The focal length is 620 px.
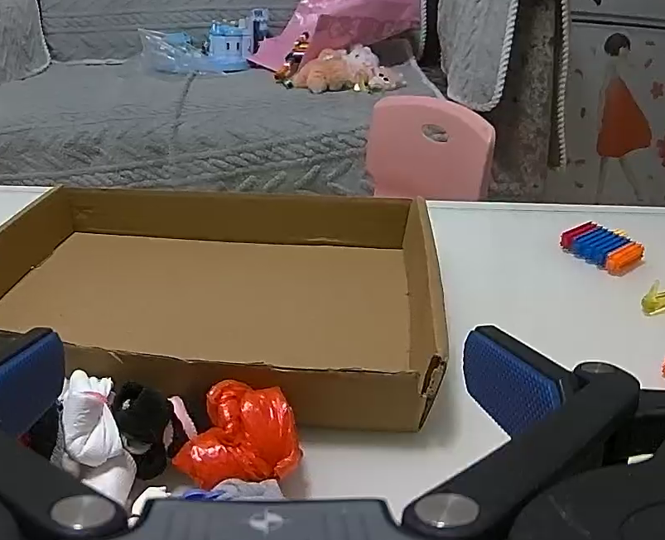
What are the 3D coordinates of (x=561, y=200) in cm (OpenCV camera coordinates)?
(56.9, -15.8, 145.3)

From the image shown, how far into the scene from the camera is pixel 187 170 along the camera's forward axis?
1241 mm

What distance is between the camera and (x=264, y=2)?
1.582 meters

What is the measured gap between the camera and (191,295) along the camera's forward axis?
0.443 meters

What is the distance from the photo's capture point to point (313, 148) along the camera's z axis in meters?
1.203

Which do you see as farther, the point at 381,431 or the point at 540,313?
the point at 540,313

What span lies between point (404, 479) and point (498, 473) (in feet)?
0.801

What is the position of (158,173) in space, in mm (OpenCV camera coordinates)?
(-364, -200, 1248)

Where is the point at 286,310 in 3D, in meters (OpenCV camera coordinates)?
(-0.032, 0.028, 0.432)

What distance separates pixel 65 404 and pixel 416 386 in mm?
168

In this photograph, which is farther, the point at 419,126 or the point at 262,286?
the point at 419,126

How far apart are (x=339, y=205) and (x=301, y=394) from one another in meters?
0.225

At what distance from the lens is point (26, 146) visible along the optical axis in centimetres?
124.1

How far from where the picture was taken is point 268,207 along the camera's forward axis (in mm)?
507

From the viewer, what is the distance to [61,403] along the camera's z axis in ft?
0.854

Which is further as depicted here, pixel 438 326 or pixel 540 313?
pixel 540 313

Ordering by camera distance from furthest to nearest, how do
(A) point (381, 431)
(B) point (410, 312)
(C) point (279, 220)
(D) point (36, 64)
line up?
1. (D) point (36, 64)
2. (C) point (279, 220)
3. (B) point (410, 312)
4. (A) point (381, 431)

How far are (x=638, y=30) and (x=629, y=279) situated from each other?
1074 mm

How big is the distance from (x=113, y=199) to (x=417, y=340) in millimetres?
301

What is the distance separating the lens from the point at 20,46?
1509 millimetres

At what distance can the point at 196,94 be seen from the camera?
1.336m

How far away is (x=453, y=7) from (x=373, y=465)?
47.34 inches

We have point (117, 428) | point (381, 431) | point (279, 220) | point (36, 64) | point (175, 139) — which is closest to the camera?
point (117, 428)
